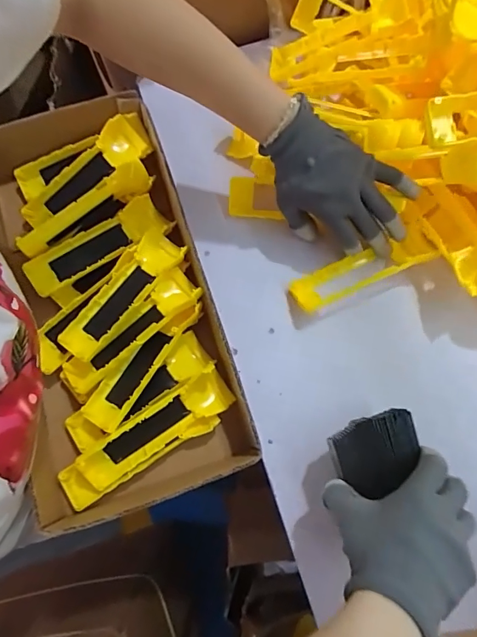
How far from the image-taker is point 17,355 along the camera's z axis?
295mm

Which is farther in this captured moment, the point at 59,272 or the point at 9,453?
the point at 59,272

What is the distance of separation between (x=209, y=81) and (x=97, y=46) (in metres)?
0.095

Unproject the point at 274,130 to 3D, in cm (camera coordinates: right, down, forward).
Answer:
(3.3, -16.9, 38.3)

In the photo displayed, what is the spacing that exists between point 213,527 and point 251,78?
958mm

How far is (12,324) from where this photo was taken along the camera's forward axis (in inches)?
11.38

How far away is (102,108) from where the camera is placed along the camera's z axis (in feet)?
1.629

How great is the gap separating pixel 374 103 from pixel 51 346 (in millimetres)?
434

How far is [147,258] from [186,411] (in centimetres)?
17.5

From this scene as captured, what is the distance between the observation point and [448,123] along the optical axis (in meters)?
0.361

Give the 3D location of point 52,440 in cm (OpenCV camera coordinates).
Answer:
(-19.7, 12.9, 45.0)

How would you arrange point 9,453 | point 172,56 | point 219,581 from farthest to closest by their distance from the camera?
point 219,581 > point 172,56 > point 9,453

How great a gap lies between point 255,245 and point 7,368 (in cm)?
28.8

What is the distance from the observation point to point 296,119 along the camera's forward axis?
0.377 meters

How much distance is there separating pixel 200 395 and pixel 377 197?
0.878 feet

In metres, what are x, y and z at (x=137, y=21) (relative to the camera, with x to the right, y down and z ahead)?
(-0.080, -0.236, 0.337)

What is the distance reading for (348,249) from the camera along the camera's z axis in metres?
0.450

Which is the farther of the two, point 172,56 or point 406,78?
point 406,78

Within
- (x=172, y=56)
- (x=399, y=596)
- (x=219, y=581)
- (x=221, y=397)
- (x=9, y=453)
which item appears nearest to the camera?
(x=399, y=596)

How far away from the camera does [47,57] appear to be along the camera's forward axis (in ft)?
2.042

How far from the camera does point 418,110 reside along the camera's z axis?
1.467 feet

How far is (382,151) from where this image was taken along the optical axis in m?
0.435

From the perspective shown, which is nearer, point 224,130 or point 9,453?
point 9,453
